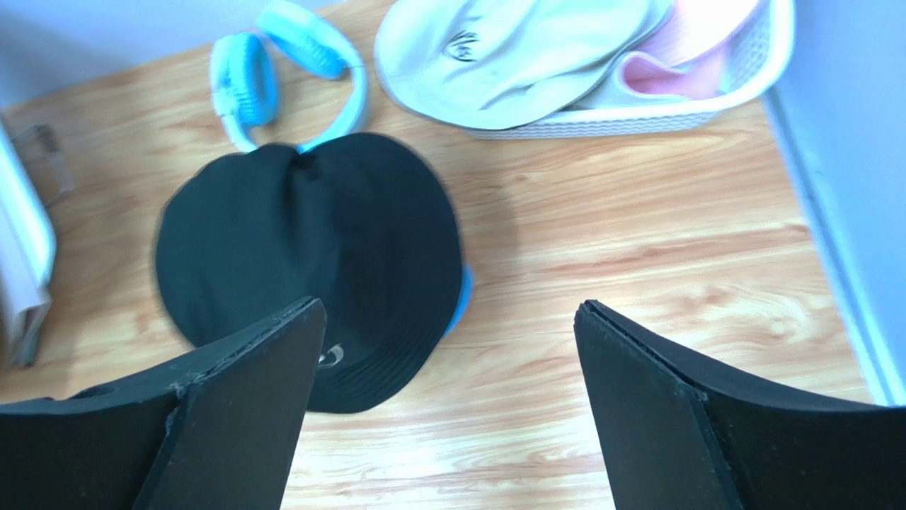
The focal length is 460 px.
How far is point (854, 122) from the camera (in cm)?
40.4
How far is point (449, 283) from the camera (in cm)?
38.8
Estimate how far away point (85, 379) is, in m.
0.592
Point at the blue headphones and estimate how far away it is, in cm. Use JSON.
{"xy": [303, 34], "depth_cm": 53.2}
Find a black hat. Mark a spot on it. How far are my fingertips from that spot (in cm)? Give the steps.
Where the fingertips would meet: pixel (445, 306), depth ~ 14.9 cm
Black hat: pixel (322, 224), depth ~ 29.0 cm
Ahead = object depth - fingertip depth = 29.0 - 14.9 = 14.1 cm
Right of the fingertips ~ -7.9 cm
Down from the fingertips ~ -3.6 cm
Total distance = sqrt(ahead**2 + right**2 + down**2) = sqrt(14.1**2 + (-7.9)**2 + (-3.6)**2) = 16.6 cm
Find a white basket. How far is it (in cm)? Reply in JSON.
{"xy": [762, 41], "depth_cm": 41.9}
